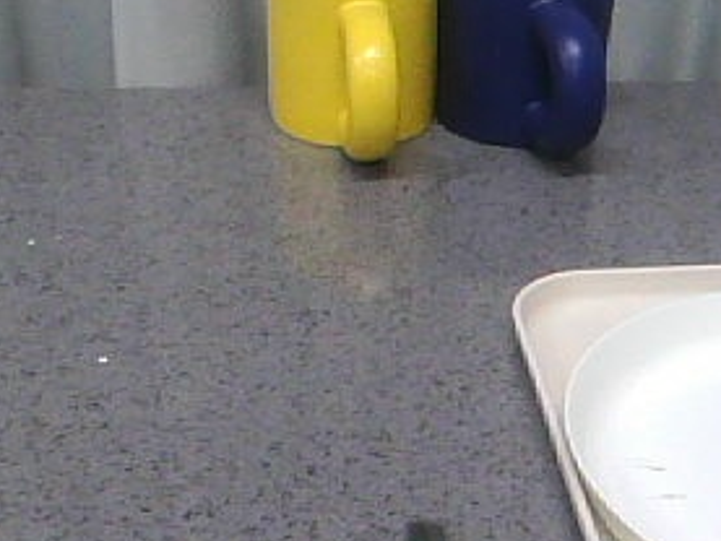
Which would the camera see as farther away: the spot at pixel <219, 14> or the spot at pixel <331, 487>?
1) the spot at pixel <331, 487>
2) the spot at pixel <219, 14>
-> 2) the spot at pixel <219, 14>
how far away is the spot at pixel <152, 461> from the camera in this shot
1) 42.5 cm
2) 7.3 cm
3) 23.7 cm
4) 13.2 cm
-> 1) 42.5 cm
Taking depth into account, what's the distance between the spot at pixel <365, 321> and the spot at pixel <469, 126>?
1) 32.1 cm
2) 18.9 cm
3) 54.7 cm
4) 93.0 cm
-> 2) 18.9 cm
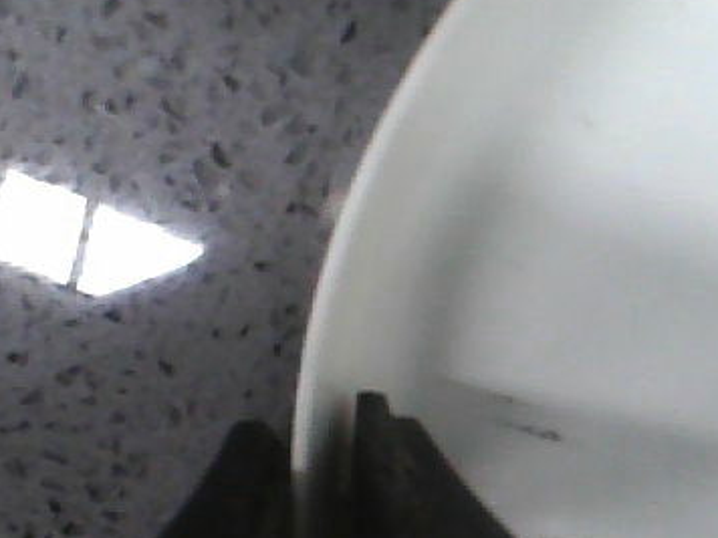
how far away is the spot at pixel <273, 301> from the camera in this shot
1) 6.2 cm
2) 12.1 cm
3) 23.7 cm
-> 2) 12.1 cm
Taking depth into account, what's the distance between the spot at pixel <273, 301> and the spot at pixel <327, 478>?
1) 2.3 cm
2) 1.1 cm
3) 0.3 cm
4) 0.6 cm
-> 1) 2.3 cm
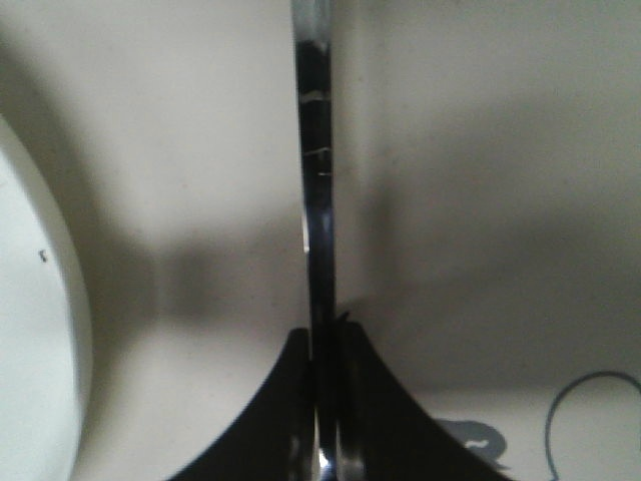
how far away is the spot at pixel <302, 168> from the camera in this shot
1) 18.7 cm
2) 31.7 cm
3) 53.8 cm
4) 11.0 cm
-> 4) 11.0 cm
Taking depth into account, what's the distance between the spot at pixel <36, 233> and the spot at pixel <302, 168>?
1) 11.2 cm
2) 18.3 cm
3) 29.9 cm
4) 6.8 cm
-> 4) 6.8 cm
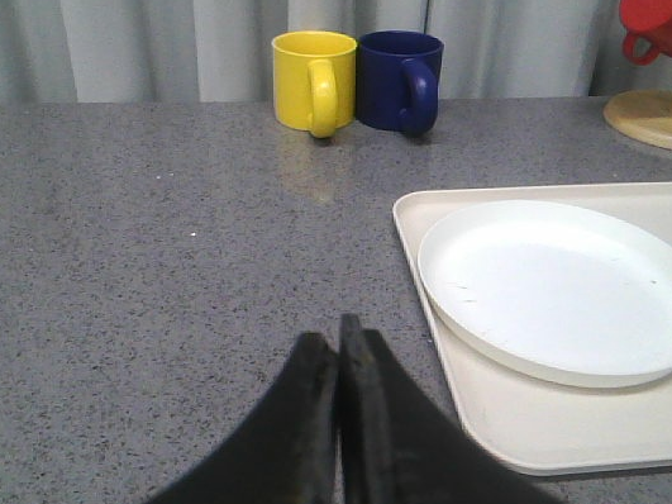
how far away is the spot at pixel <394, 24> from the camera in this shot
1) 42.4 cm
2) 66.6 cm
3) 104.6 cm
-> 2) 66.6 cm
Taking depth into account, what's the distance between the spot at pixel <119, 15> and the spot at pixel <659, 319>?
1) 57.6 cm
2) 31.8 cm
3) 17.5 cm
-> 1) 57.6 cm
